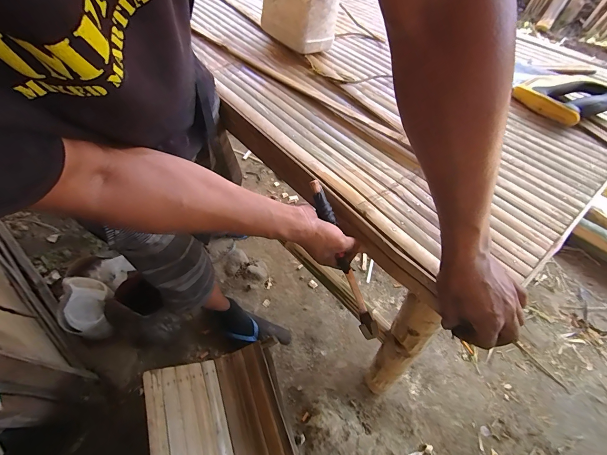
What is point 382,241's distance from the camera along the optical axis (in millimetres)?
444

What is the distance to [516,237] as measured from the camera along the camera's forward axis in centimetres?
45.1

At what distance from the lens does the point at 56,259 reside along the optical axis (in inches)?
47.32

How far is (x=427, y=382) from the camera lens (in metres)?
1.04

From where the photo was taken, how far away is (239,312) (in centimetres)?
107.3

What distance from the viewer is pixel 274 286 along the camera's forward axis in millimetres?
1228

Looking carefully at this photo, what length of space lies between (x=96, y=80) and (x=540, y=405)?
1.43m

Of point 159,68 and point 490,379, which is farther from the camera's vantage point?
point 490,379

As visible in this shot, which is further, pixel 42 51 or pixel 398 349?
pixel 398 349

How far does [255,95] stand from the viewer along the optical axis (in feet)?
2.11

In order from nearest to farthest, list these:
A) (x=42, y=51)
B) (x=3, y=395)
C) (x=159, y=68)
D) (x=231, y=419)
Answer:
1. (x=42, y=51)
2. (x=159, y=68)
3. (x=3, y=395)
4. (x=231, y=419)

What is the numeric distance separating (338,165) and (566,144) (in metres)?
0.45

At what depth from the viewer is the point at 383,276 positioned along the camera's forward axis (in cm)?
127.0

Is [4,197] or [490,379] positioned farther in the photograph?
[490,379]

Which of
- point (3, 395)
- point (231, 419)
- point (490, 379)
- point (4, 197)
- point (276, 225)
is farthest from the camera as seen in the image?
point (490, 379)

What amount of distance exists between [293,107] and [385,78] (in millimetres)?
241

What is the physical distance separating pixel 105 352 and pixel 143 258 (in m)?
0.71

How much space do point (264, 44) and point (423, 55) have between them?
2.294 ft

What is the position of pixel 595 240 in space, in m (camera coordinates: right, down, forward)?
(1.261, 0.057, 1.312)

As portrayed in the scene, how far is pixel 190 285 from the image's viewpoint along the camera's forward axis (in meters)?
0.68

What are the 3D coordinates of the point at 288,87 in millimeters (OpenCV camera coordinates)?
(-33, -307, 667)

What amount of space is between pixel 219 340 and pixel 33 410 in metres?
0.49

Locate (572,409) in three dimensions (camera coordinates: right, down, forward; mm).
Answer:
(906, 612, 1021)
